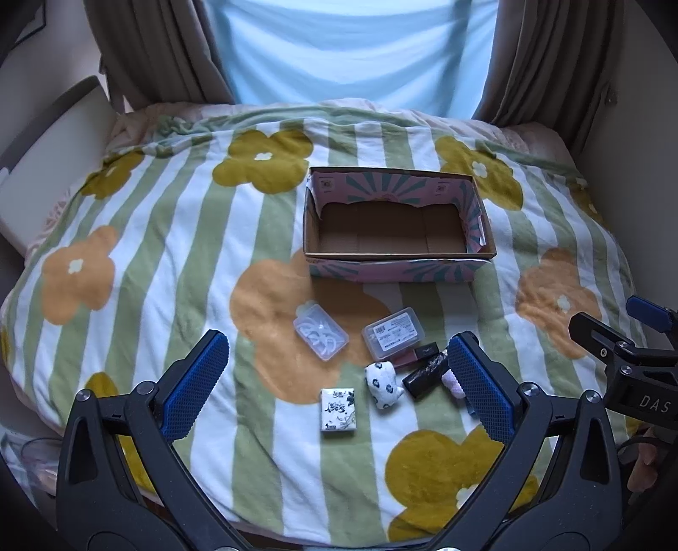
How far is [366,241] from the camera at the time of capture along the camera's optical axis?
49.5cm

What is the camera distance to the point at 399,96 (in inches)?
36.06

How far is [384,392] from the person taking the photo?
329mm

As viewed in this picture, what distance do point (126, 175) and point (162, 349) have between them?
58.4 centimetres

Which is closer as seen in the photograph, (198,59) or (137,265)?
(137,265)

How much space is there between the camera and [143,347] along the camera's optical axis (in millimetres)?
348

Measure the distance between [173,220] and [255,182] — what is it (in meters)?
0.20

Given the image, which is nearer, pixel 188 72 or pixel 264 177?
pixel 264 177

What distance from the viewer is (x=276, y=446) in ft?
0.93

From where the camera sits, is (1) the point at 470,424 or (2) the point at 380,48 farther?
(2) the point at 380,48

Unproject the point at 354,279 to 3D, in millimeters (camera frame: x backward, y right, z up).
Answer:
(-462, 28, -33)

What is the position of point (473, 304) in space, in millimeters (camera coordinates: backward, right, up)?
(-438, 252, -81)

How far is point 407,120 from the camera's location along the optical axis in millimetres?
671

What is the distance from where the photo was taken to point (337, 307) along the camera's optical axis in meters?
0.43

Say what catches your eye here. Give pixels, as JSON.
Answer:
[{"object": "clear plastic cases", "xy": [321, 335]}]

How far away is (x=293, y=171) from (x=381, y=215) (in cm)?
22.2

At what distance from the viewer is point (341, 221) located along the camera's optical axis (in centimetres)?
50.7

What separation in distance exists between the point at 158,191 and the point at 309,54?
73.6 centimetres
